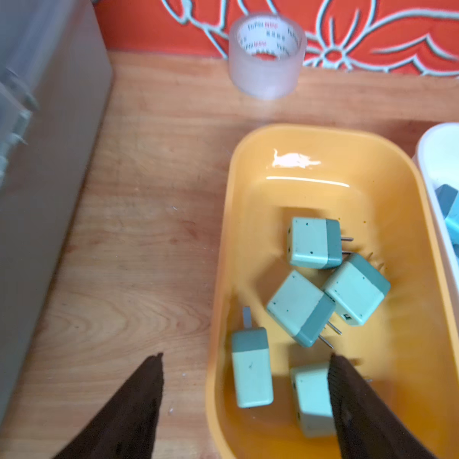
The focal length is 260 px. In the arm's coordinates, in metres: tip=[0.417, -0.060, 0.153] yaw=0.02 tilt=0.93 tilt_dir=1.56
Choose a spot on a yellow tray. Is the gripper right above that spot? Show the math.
Yellow tray: at (220, 279)
Spot straight below the gripper: (236, 363)
Offset right in the picture ≈ -0.012 m
Offset up in the picture ≈ 0.049 m
Picture right, in the arm's axes = (cos(yaw), sin(yaw)) = (cos(0.02), sin(0.02)) = (1.000, 0.020)
Picture up, in the arm's axes = (-sin(yaw), cos(yaw)) = (-0.020, 1.000)
Move = offset right × picture right + offset up × picture up = -0.012 × (1.000, 0.020) + 0.049 × (-0.020, 1.000) = (-0.013, 0.049) m
New position = tip + move = (0.417, -0.060) + (-0.013, 0.049) = (0.404, -0.011) m
Length of the move = √((-0.013)² + 0.049²) = 0.051 m
Lined up (within 0.02 m)? 0.051 ≥ 0.02, so no
